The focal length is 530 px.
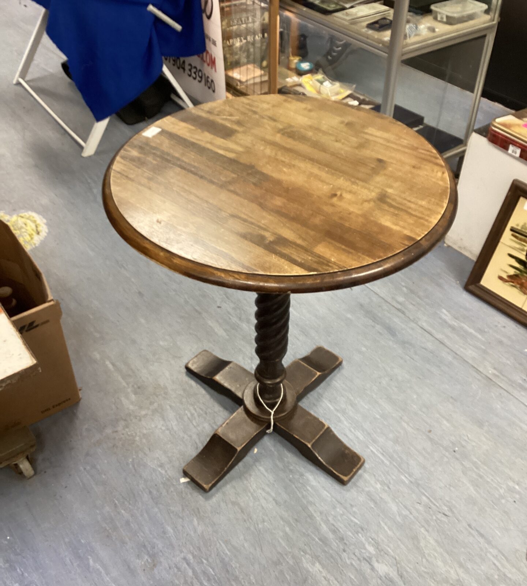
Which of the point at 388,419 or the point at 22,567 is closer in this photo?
the point at 22,567

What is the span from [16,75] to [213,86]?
4.60 feet

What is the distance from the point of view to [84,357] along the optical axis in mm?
1639

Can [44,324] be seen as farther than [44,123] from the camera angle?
No

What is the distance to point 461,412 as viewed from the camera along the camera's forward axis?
4.86 feet

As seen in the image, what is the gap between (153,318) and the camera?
1757mm

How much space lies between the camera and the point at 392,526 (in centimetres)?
125

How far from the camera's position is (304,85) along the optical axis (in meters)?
2.28

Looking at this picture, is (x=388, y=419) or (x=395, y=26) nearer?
(x=388, y=419)

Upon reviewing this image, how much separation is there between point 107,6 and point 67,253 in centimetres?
98

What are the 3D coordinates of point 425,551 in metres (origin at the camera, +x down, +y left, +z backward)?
(0.59, -0.37, -1.21)

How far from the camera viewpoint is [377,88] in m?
2.16

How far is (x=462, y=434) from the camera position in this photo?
143 cm

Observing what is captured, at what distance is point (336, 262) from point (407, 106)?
5.74ft

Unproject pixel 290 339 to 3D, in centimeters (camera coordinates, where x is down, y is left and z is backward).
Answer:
(15, -9, -170)

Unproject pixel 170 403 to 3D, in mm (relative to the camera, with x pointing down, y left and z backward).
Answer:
(314, 265, -1518)

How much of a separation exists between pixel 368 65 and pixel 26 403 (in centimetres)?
176

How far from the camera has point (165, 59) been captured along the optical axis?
8.87ft

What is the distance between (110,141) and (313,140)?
5.81 ft

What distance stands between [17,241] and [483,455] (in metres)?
1.33

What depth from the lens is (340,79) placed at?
227cm

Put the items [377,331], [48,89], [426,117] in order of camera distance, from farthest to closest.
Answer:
[48,89] → [426,117] → [377,331]

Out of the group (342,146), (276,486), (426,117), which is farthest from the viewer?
(426,117)
